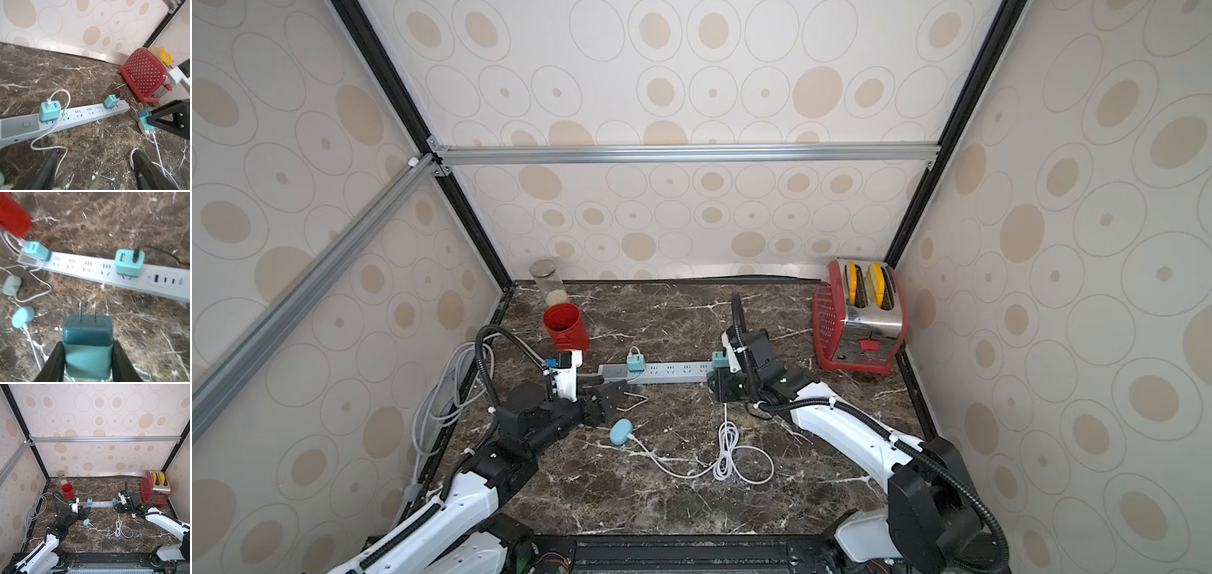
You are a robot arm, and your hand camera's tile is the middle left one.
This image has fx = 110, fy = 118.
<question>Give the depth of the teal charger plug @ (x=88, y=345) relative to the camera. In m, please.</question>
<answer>0.083 m</answer>
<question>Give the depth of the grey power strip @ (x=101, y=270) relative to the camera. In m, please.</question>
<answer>0.217 m</answer>
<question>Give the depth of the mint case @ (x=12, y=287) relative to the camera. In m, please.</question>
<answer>0.309 m</answer>
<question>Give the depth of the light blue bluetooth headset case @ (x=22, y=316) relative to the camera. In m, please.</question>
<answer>0.272 m</answer>
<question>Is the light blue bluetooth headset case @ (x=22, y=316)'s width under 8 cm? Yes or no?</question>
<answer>yes</answer>
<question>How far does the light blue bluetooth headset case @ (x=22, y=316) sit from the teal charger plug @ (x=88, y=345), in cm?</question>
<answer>25.4 cm</answer>
